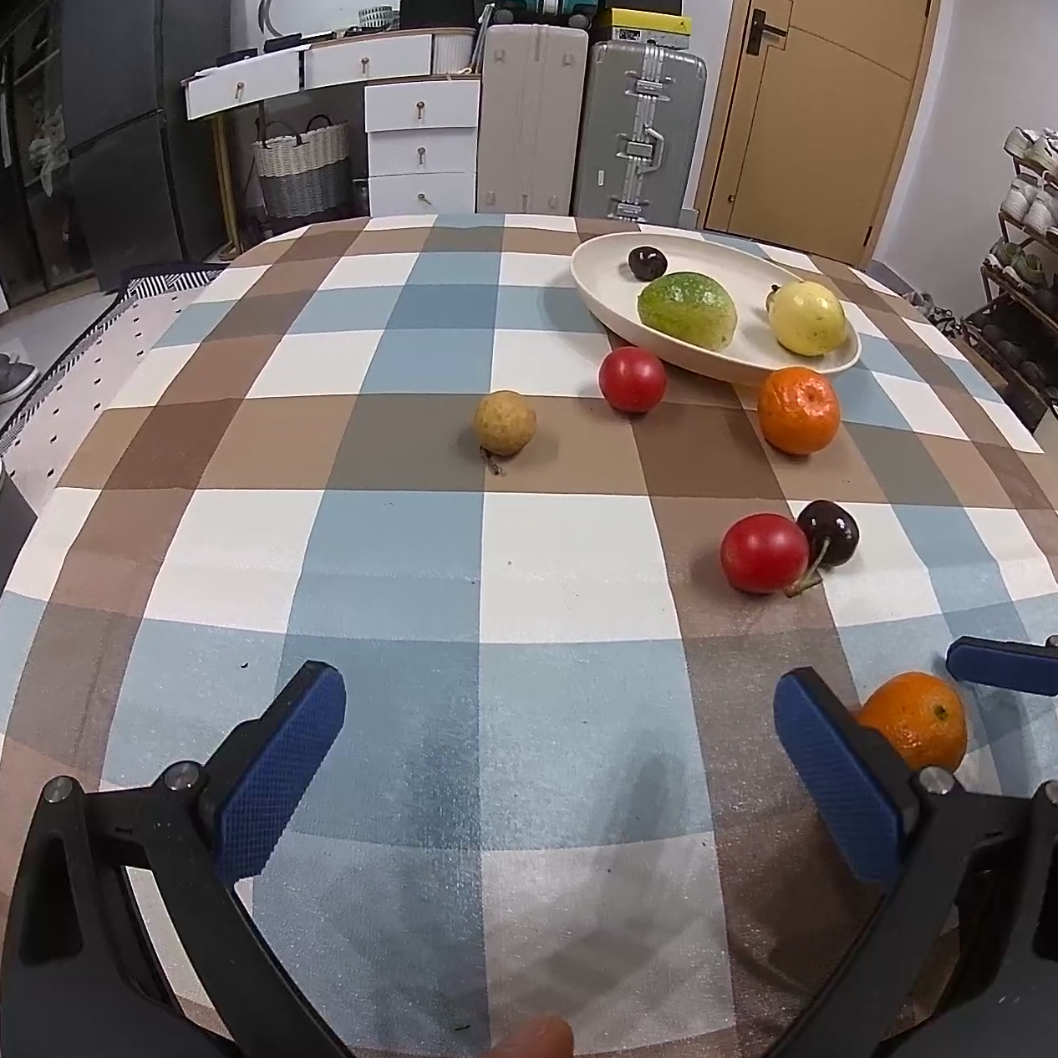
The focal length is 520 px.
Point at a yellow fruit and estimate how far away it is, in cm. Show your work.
Pixel: (504, 418)
Edges: (483, 399), (523, 448)
Size in pixels = √((523 − 483)² + (448 − 399)²) = 63 px
True size ≈ 2.5 cm
Distance = focal length × true size / size in pixels = 520 × 2.5 / 63 = 20.6 cm
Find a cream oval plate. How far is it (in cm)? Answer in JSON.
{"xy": [602, 275], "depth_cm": 32.5}
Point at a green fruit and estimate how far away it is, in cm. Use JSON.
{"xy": [689, 308], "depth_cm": 23.6}
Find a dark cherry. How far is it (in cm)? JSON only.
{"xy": [824, 520], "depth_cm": 17.8}
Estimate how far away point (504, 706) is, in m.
0.144
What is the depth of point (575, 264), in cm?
29.4
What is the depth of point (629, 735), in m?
0.141
